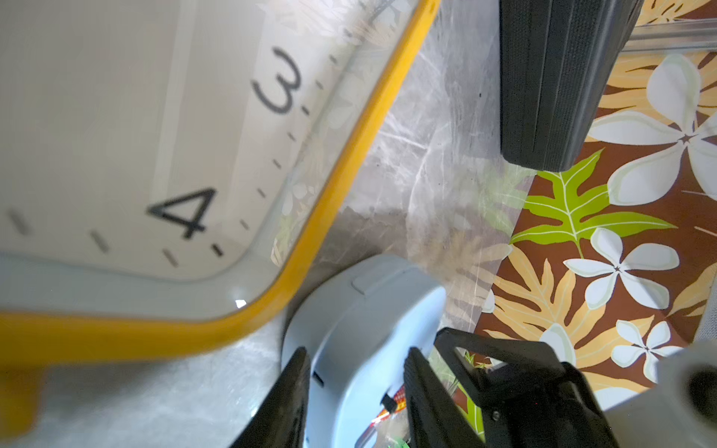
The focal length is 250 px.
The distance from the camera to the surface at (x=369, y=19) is 6.1 cm.
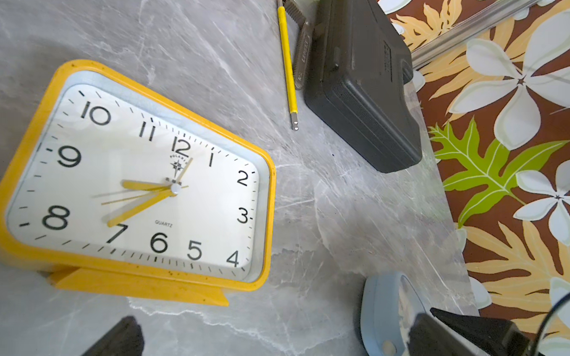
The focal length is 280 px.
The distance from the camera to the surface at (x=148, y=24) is 22.2 cm.
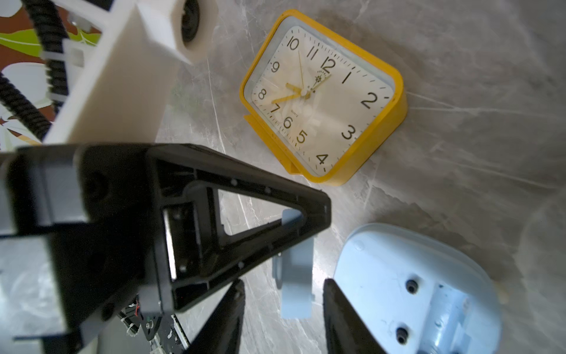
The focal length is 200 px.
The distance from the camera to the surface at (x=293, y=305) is 10.4 cm.
